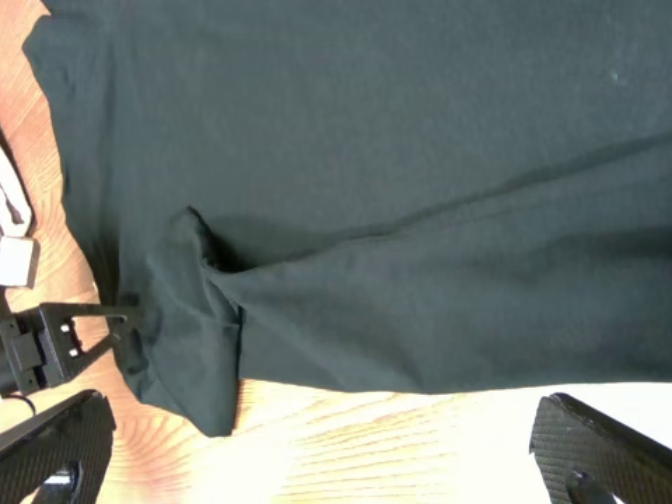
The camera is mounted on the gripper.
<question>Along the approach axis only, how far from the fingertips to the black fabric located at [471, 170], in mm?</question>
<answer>Something like 171 mm.</answer>
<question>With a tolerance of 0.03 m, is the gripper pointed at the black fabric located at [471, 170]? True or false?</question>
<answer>false</answer>
